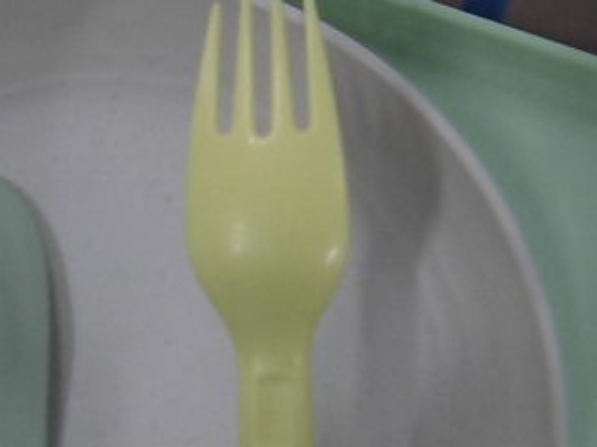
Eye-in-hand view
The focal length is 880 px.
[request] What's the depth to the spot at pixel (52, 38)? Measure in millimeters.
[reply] 193 mm from the camera.
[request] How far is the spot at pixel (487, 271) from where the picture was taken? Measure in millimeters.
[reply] 191 mm from the camera.
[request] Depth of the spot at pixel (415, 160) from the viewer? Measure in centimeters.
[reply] Roughly 19.2 cm.
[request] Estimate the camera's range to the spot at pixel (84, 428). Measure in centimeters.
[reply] The spot at pixel (84, 428) sits about 19.9 cm away.
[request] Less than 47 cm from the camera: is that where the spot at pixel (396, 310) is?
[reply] yes
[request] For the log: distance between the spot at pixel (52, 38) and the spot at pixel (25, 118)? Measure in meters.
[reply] 0.020 m
